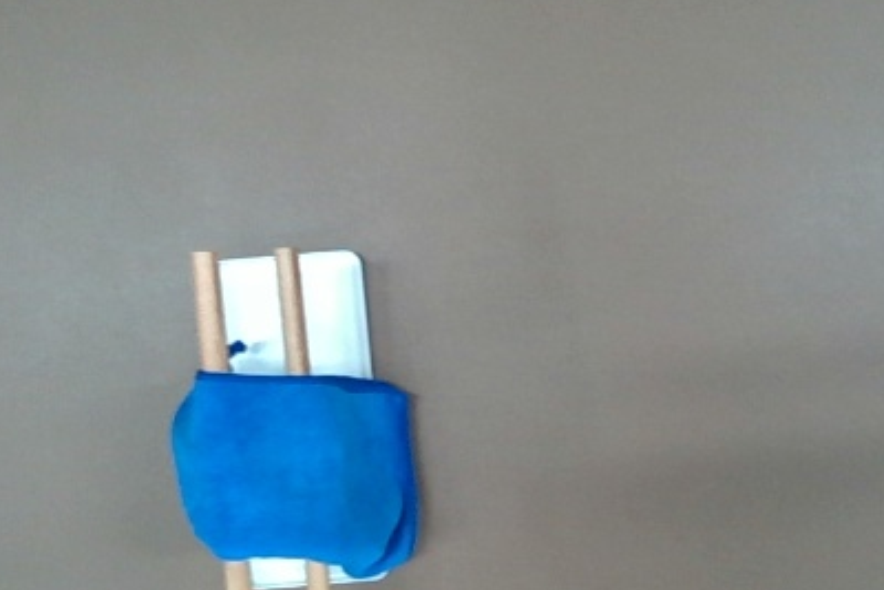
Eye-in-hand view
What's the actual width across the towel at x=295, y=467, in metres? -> approximately 0.155 m
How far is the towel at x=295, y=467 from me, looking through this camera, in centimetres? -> approximately 52.8 cm
